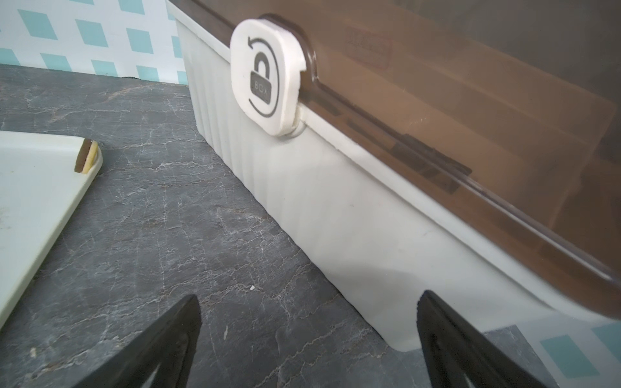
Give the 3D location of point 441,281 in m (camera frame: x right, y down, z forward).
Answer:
(0.064, 0.041, 0.102)

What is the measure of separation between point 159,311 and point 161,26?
1.312ft

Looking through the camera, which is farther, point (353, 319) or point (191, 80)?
point (191, 80)

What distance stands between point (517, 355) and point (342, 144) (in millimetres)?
246

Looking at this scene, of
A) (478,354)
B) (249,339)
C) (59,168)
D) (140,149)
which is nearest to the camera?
(478,354)

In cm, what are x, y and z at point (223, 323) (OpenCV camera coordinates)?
(-5.9, 9.2, 15.7)

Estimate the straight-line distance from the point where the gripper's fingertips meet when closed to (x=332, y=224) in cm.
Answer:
5.7

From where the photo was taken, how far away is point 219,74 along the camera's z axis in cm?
16.4

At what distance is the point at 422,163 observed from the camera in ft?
0.277

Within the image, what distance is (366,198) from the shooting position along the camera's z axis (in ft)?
0.359

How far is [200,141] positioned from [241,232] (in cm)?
14.1

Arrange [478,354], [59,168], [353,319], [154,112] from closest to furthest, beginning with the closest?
[478,354]
[353,319]
[59,168]
[154,112]

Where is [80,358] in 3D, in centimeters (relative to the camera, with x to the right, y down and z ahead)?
(-13.5, 9.6, 13.0)

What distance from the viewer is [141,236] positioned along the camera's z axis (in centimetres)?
18.5

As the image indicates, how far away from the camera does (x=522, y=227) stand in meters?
0.072

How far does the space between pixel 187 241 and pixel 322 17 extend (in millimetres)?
186

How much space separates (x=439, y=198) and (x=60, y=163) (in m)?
0.316

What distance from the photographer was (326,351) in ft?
0.523

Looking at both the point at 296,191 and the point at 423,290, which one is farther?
the point at 296,191

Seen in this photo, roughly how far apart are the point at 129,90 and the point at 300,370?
0.400 m

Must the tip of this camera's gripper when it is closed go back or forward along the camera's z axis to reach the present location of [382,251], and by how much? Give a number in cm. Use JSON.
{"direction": "forward", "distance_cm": 2.5}

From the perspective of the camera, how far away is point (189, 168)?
0.812ft

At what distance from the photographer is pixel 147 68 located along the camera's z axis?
15.03 inches

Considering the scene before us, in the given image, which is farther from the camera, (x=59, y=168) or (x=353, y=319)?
(x=59, y=168)

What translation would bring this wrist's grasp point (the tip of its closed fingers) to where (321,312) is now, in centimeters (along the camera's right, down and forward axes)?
(1.3, 4.4, 8.1)

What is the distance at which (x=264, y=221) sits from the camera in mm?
222

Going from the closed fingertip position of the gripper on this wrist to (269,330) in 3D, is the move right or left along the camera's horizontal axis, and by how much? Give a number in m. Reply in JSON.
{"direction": "left", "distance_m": 0.027}
